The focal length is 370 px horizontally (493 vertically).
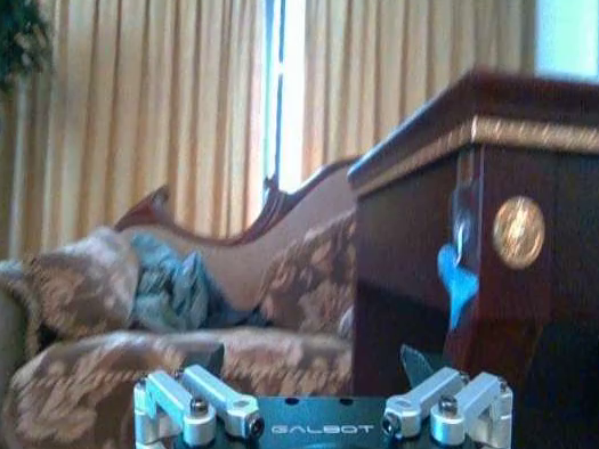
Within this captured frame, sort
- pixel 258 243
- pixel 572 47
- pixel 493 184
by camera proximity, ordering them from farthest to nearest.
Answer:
pixel 572 47
pixel 258 243
pixel 493 184

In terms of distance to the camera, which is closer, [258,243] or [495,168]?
[495,168]

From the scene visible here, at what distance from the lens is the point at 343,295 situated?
5.491 ft

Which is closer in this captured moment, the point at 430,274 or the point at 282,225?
the point at 430,274

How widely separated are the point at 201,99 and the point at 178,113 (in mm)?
174

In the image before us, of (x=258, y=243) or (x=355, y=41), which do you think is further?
(x=355, y=41)

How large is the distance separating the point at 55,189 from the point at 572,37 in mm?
3428

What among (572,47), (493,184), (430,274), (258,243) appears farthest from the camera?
(572,47)

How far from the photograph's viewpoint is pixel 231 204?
2.588m

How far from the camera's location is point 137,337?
3.557ft

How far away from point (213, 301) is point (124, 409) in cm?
67.5

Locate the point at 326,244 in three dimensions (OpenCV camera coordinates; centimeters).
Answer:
(12.9, 7.2, 176.8)

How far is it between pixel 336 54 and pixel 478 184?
255.2 cm

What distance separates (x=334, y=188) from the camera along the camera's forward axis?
2099mm

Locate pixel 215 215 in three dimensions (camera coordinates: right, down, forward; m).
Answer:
(-0.591, -0.044, 2.588)

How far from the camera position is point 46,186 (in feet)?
8.061

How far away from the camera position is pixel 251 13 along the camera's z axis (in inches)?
104.19

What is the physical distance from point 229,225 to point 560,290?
233.4 cm

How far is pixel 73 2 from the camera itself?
2476 mm

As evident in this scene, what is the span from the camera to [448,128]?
40.0cm

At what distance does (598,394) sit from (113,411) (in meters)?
0.997

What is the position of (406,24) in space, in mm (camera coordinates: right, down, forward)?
(789, -1106, 2772)

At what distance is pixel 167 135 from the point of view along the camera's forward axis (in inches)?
101.46
